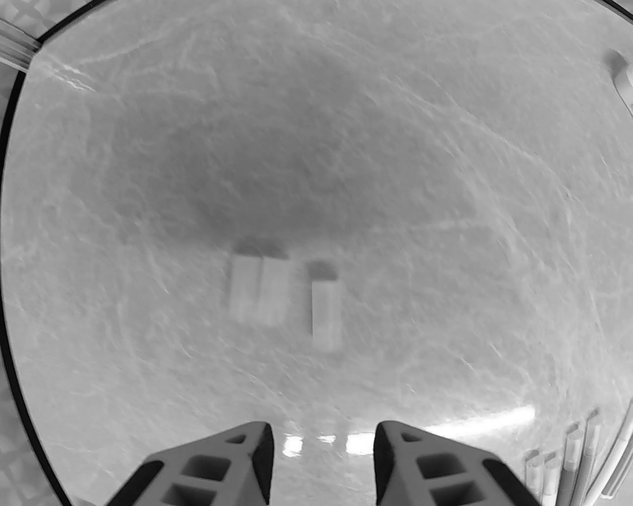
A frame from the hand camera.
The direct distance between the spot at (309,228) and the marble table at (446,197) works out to 8 cm.
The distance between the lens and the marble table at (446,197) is 17 cm.
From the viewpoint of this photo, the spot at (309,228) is 18 cm away.
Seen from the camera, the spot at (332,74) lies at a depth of 18 cm.
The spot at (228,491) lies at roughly 5 cm from the camera.
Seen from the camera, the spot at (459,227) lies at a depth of 17 cm.
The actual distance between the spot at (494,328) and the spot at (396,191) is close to 10 cm.
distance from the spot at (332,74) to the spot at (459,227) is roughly 12 cm
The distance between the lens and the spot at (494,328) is 17 cm.
